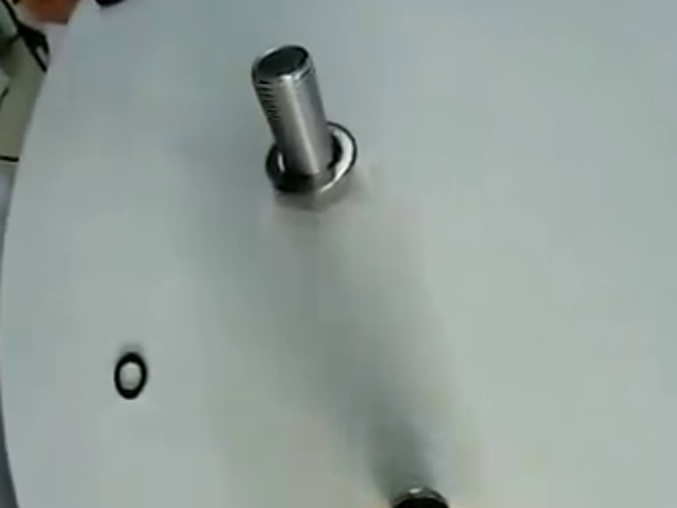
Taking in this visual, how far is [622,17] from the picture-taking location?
0.721 feet

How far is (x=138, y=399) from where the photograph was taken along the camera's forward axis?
0.153m

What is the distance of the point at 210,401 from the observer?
0.148 m

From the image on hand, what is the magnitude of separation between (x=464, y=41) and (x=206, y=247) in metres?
0.173

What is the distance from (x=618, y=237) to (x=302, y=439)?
15.0 centimetres

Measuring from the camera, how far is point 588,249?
0.150m

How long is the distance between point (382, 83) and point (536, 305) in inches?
5.15

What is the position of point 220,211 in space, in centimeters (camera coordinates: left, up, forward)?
(5.2, 2.0, 18.2)

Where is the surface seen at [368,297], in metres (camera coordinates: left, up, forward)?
(-0.011, -0.016, 0.155)

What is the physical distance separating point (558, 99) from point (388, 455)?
18.5cm

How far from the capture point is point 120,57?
264mm

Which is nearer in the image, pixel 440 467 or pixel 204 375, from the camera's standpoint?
pixel 440 467

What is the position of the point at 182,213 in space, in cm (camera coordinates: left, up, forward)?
(7.2, 2.1, 18.6)

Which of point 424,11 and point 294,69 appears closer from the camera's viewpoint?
point 294,69

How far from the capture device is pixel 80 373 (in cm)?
16.3

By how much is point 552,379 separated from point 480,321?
34 millimetres

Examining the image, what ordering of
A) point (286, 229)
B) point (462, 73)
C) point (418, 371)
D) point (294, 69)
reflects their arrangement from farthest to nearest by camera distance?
1. point (462, 73)
2. point (286, 229)
3. point (418, 371)
4. point (294, 69)

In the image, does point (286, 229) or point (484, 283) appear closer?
point (484, 283)

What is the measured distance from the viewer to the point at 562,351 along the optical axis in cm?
13.5

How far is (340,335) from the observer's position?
0.150 m

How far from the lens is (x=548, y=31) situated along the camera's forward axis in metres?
0.212

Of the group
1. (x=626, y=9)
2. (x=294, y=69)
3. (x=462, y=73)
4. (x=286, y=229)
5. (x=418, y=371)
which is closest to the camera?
(x=294, y=69)

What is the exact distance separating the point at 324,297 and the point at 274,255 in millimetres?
28
